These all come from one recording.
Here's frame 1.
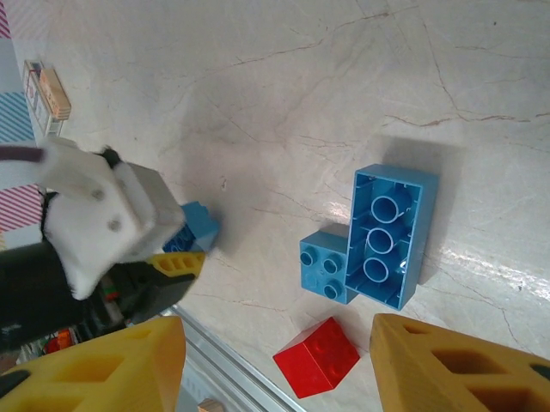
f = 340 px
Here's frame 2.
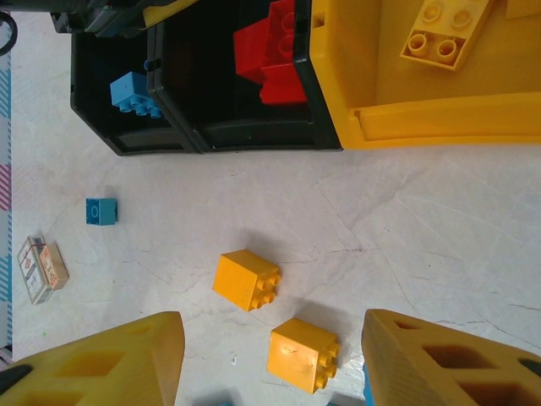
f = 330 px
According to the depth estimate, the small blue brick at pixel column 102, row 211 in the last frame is three hundred eighty millimetres from the camera.
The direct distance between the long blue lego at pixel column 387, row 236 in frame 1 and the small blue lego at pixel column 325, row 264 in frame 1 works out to forty millimetres.
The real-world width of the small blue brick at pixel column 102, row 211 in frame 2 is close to thirty-nine millimetres.
